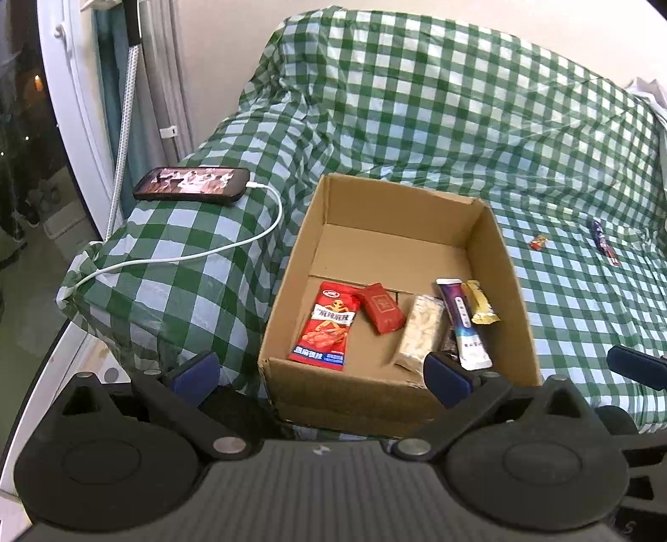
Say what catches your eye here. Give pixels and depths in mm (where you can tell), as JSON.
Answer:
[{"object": "green-and-white checked bed cover", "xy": [438, 101], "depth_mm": 651}, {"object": "phone", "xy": [192, 185], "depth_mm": 377}, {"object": "white charging cable", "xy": [215, 250]}, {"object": "braided cable", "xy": [124, 123]}]

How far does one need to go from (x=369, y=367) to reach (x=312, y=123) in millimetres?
559

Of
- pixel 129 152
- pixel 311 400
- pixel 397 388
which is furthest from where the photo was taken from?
pixel 129 152

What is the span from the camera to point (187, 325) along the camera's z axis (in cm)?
27.6

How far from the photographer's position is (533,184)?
2.257 feet

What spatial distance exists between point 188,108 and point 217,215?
82.0cm

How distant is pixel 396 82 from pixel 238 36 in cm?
52.7

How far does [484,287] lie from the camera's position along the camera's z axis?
43.6 cm

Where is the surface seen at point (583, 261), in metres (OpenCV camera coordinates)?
(0.597, -0.027, 0.573)

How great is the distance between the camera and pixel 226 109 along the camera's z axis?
0.927 metres

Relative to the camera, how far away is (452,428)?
0.211 ft

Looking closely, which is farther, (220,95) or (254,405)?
(220,95)

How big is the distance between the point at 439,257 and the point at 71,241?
1.247m

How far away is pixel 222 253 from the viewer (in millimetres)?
341

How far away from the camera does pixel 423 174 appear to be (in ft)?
2.401

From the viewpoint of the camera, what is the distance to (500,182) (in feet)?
2.312

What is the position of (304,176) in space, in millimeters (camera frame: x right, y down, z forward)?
(-59, -198, 638)

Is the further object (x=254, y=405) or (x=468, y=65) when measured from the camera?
(x=468, y=65)
